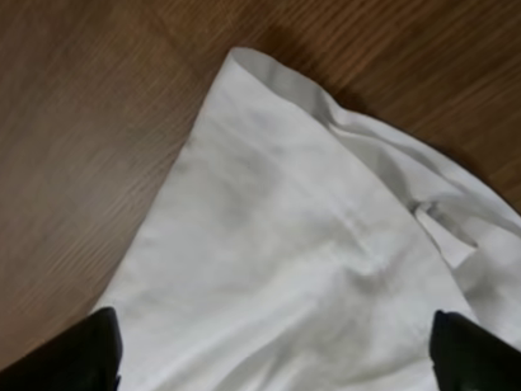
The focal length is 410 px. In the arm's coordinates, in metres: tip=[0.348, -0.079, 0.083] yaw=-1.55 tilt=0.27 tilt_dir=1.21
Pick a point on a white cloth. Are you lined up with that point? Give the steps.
White cloth: at (323, 234)
Going straight down, the gripper lands at: (340, 189)
Error right in the image ≈ -0.006 m
Error up in the image ≈ -0.021 m
Image right, in the arm's axes = (cos(yaw), sin(yaw)) = (cos(-1.55), sin(-1.55)) = (0.021, -1.000)
Image up, in the arm's axes = (-sin(yaw), cos(yaw)) = (1.000, 0.021)
Move = error right × image right + error up × image up = -0.006 × (0.021, -1.000) + (-0.021) × (1.000, 0.021) = (-0.021, 0.006) m
New position = tip + move = (0.348, -0.079) + (-0.021, 0.006) = (0.327, -0.073) m
Distance to move = √((-0.021)² + 0.006²) = 0.022 m
Lined up (within 0.02 m)? 0.022 ≥ 0.02, so no
